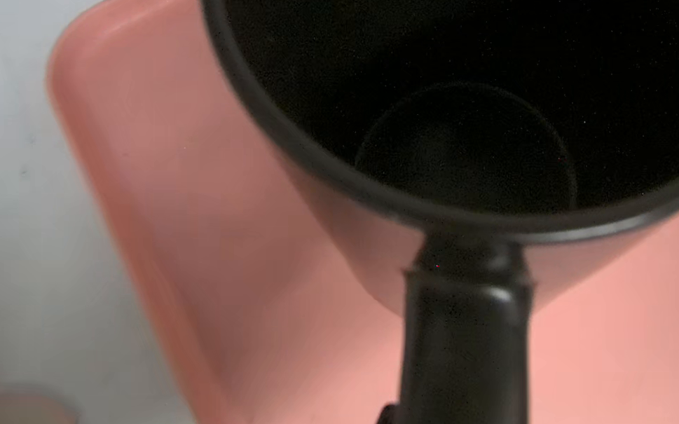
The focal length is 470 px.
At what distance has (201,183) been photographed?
0.23 metres

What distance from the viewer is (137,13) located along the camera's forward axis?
0.26 metres

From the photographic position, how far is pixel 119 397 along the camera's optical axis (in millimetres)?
223

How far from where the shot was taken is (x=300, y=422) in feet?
0.68

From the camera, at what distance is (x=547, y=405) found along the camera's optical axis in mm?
191

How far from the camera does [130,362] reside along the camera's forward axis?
0.739ft

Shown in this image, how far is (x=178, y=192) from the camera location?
23.6 cm

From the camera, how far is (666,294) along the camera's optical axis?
0.621ft

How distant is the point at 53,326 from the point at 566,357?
215 millimetres

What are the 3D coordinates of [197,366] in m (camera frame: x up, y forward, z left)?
(-0.056, 0.214, 0.053)

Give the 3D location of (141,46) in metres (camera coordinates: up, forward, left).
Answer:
(0.078, 0.255, 0.094)

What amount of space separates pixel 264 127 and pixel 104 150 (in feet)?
0.68

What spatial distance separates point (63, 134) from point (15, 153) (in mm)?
21

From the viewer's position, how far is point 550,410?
0.623 feet

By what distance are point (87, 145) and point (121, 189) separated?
0.03 m

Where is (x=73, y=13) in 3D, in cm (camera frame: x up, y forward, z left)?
(9.7, 26.8, 13.2)

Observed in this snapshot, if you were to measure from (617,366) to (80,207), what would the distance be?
245 millimetres
